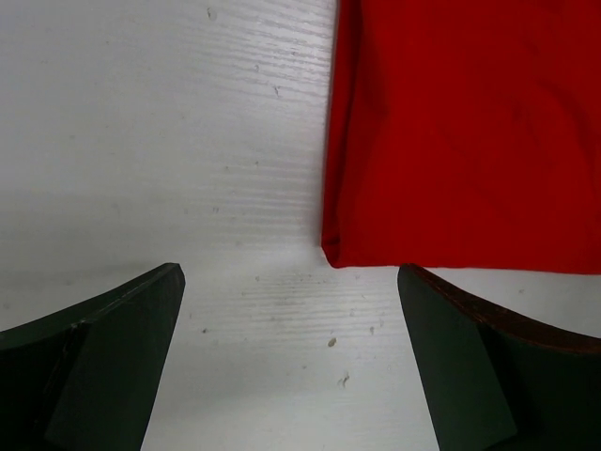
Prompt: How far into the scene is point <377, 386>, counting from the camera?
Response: Looks like 22.0 centimeters.

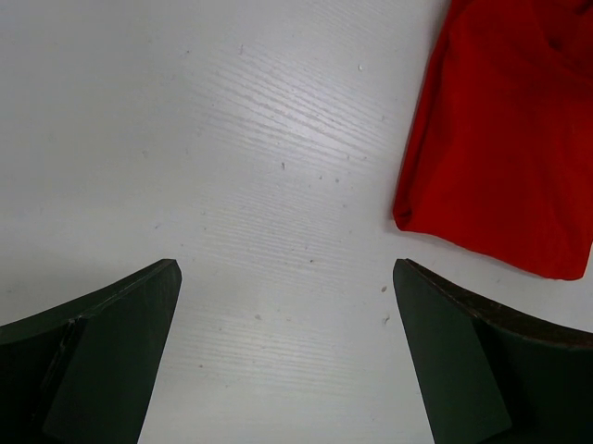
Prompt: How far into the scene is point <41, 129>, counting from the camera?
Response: Looks like 20.1 centimeters.

